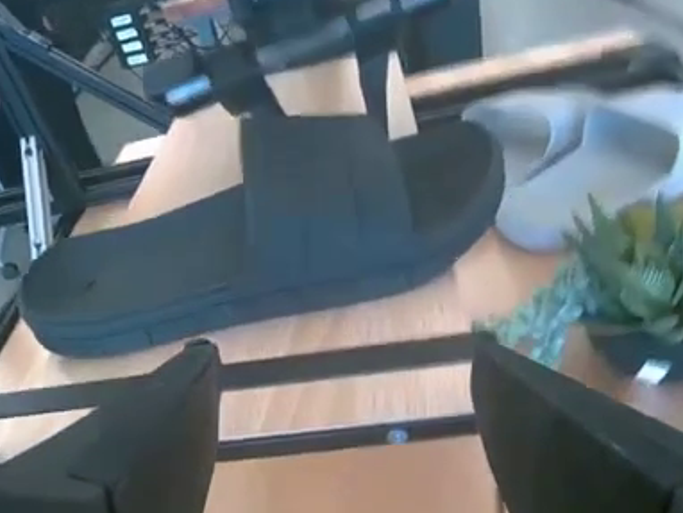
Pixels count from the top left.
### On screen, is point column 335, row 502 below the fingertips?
yes

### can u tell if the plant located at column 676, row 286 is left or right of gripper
right

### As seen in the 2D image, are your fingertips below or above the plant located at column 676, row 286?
below

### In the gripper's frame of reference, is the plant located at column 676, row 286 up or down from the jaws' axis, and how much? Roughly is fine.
down: 2 inches

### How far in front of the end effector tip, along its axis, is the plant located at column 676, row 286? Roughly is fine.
7 inches

